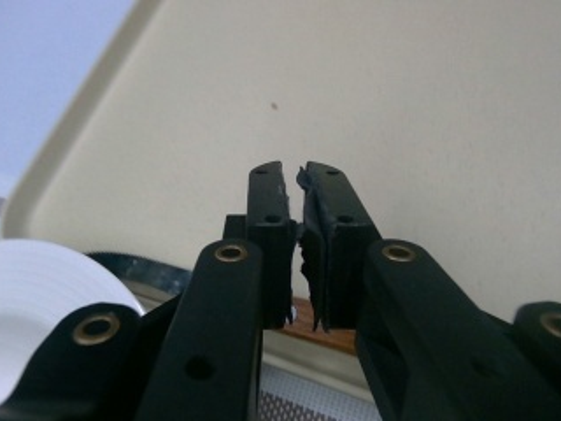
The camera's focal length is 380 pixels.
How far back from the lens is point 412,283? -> It's about 66mm away.
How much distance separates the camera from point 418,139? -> Close to 156mm.
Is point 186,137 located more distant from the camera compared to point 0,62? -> no
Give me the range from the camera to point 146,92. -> That's 215mm.
